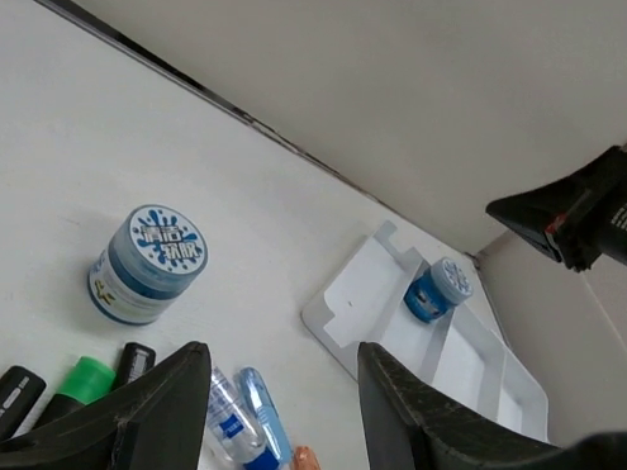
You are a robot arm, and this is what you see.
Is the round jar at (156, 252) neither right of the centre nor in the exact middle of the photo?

Yes.

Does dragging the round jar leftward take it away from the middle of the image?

Yes.

